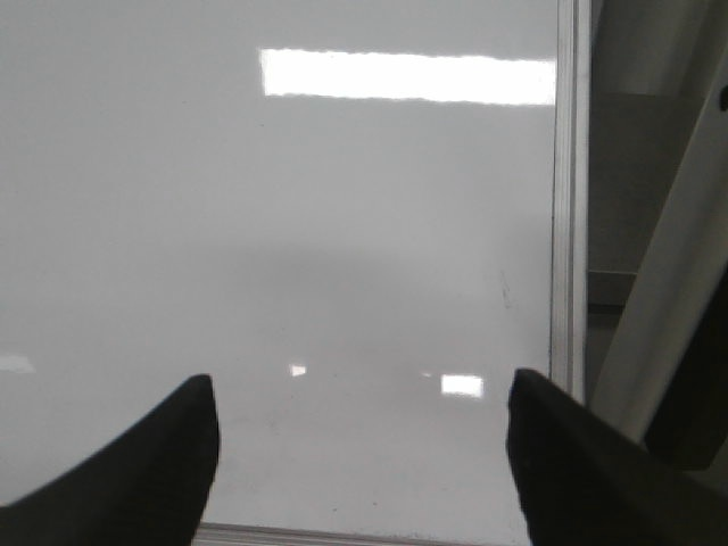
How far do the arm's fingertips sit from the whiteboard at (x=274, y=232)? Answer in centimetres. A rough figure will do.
22 cm

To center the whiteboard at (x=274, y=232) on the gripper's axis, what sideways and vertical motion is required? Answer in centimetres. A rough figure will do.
left 5 cm; down 3 cm

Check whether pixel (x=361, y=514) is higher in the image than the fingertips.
no

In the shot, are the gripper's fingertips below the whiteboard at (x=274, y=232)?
yes

